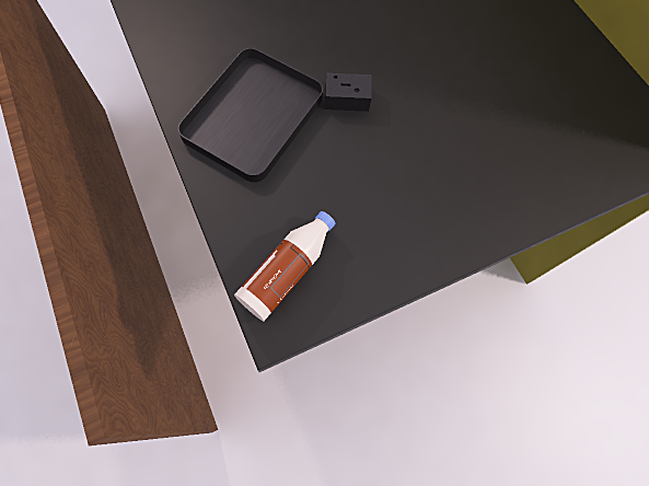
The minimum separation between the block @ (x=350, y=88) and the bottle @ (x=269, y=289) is 21.2 cm.
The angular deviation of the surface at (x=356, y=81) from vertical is 89°.
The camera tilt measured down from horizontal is 70°.
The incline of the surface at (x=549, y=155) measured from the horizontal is 0°.
